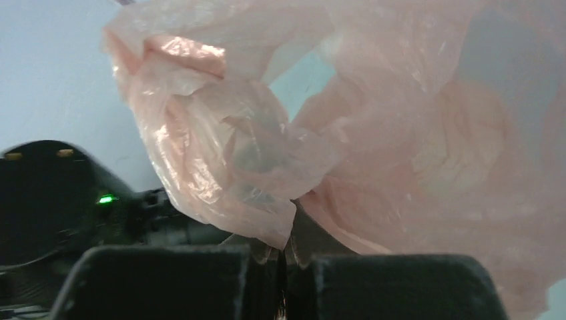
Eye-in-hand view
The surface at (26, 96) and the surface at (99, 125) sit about 15 cm from each other.
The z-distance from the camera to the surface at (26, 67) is 57 cm.
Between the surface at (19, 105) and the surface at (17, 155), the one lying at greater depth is the surface at (19, 105).
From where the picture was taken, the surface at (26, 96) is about 58 cm away.
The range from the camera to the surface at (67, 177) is 13 cm.
